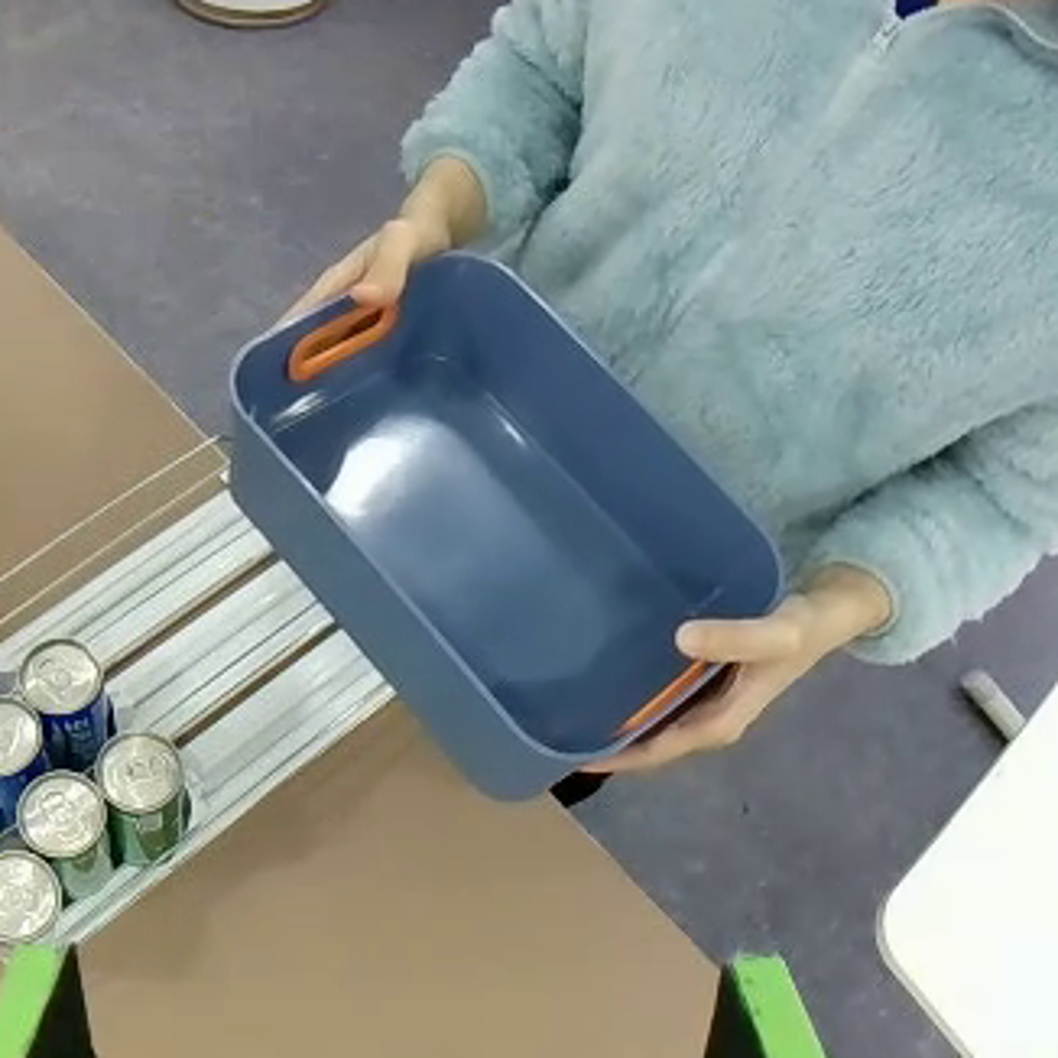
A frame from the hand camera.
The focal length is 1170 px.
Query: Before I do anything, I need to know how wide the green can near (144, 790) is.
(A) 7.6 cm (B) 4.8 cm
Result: (B)
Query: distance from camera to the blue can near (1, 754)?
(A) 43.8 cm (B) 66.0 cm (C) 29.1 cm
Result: (B)
